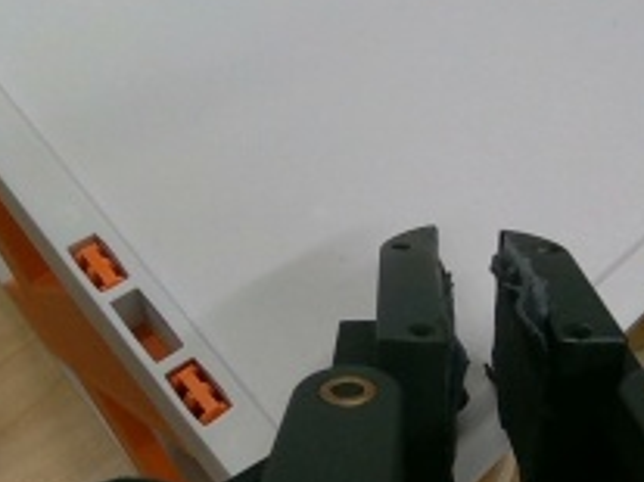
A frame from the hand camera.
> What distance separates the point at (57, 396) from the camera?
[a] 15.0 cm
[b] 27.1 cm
[b] 27.1 cm
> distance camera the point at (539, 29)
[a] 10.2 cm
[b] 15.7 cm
[b] 15.7 cm
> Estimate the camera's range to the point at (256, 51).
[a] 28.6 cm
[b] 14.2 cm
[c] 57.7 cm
[b] 14.2 cm
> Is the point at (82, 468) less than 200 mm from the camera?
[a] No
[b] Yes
[a] No
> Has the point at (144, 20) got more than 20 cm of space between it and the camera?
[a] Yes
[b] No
[b] No
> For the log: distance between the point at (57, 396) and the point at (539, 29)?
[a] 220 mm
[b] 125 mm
[a] 220 mm
